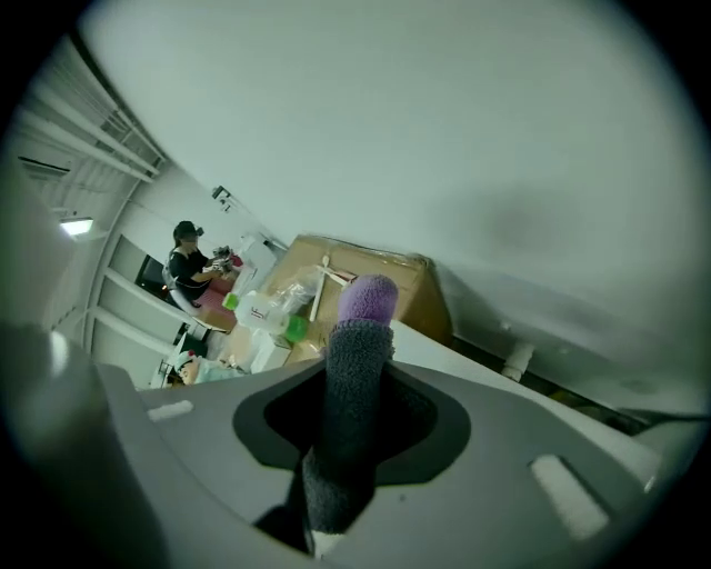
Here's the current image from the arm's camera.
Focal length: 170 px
**Question:** From this vantage point, how far off is the cloth at [359, 332] in centimetres?
**Answer:** It's about 8.8 centimetres away.

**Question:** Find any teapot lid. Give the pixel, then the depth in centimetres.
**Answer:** I can't spot any teapot lid.

**Question:** Is the spot at pixel [437, 156] farther from the camera than the spot at pixel [256, 260], or is it the other way around?
**Answer:** The spot at pixel [256, 260], I'd say.

**Question:** What is the distance between the camera and the spot at pixel [309, 328] in centimetres?
**Answer:** Depth: 38.6 centimetres.

